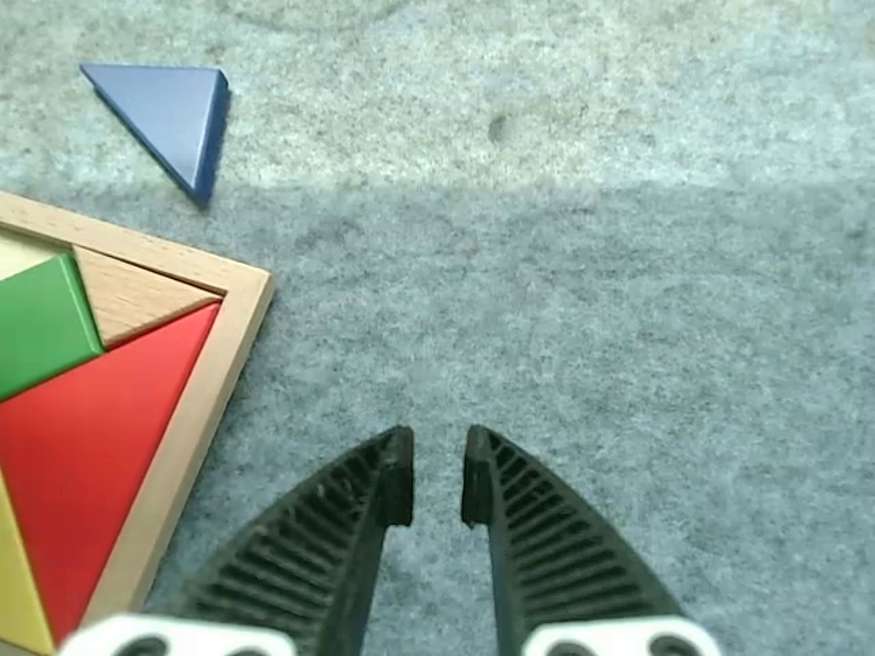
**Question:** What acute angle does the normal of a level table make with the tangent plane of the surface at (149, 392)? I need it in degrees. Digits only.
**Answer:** 89

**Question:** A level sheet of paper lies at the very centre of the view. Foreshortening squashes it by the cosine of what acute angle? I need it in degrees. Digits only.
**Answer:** 18

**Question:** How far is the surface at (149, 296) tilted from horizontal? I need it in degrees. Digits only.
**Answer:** 2

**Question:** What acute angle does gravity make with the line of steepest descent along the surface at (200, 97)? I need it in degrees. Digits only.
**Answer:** 89

